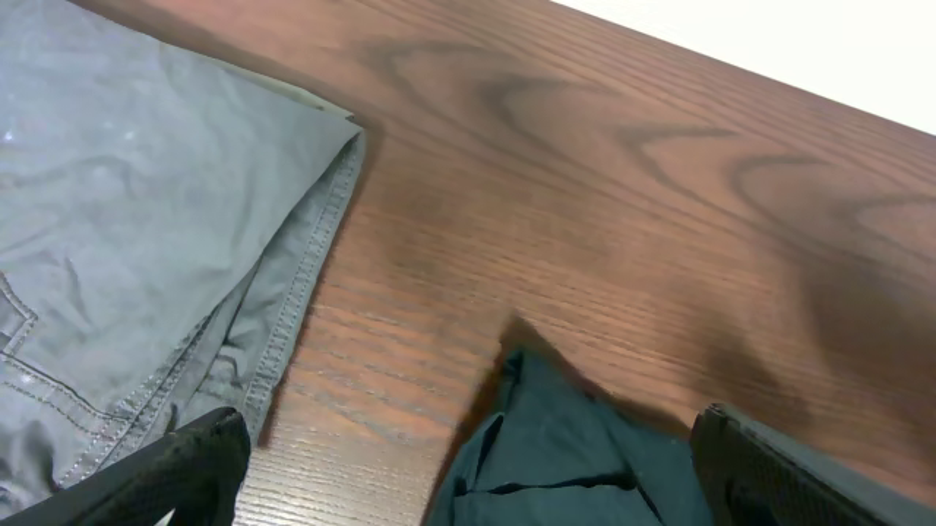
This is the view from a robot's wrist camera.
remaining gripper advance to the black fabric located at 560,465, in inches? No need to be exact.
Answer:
approx. 6 in
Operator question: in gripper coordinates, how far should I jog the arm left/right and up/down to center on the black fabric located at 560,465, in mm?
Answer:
57 mm right, 175 mm down
